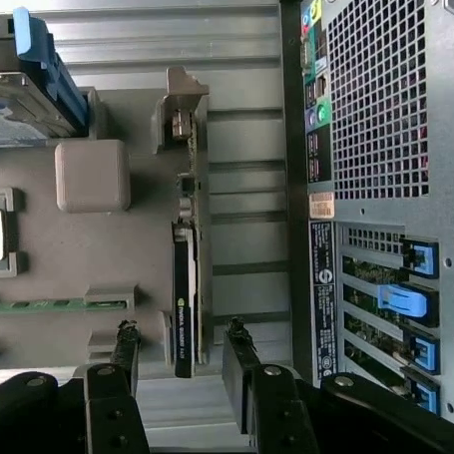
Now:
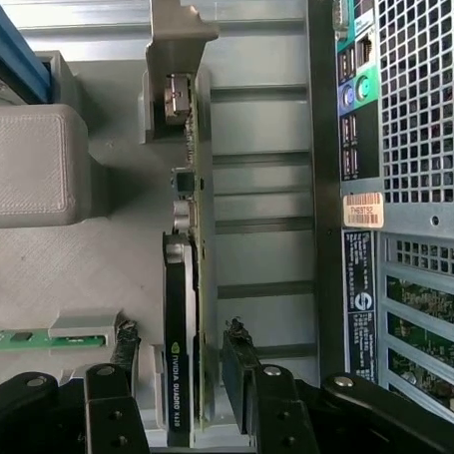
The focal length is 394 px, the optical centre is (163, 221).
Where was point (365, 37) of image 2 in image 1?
[322, 76]
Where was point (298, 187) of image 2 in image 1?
[275, 187]
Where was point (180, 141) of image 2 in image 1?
[183, 151]
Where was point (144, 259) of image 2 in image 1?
[155, 244]
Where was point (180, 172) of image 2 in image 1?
[184, 177]
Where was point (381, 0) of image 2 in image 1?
[331, 51]
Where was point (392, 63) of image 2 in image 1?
[339, 97]
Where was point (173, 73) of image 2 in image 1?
[179, 108]
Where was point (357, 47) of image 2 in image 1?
[317, 82]
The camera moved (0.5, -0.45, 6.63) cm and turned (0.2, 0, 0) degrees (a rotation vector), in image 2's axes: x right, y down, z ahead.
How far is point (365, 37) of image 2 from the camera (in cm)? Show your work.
Same point in image 1: (322, 76)
Lens distortion: small
With the camera's turn undone = (322, 76) rotated by (-0.2, 0, 0) degrees = (322, 78)
Shift in x = 322 − 365 = -43 px
Pixels from centre = 322 − 163 = 159 px
Depth = (focal length × move right − pixels from centre × move ahead) ÷ shift = (394 × 0.5 − 159 × 6.63) ÷ (-43) = (197 − 1054.17) ÷ (-43) = -857.17 ÷ (-43) = 19.9 cm
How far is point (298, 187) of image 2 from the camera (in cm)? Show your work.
Same point in image 1: (275, 187)
Lens distortion: small
With the camera's turn undone = (275, 187) rotated by (-0.2, 0, 0) degrees = (275, 188)
Shift in x = 275 − 298 = -23 px
Pixels from centre = 275 − 163 = 112 px
Depth = (focal length × move right − pixels from centre × move ahead) ÷ shift = (394 × 0.5 − 112 × 6.63) ÷ (-23) = (197 − 742.56) ÷ (-23) = -545.56 ÷ (-23) = 23.7 cm
